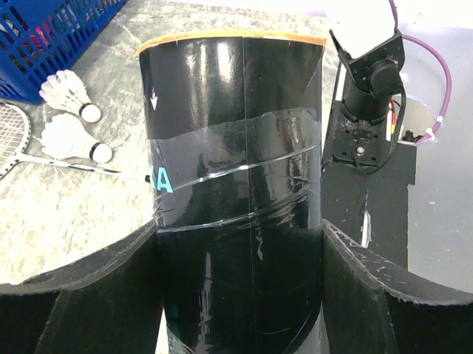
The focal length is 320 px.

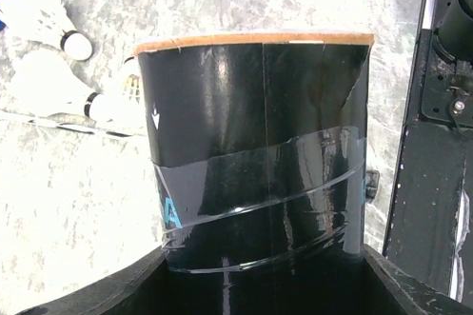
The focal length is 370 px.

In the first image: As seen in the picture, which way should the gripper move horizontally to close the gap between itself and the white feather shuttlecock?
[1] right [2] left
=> 2
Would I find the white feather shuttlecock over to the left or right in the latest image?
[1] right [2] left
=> 2
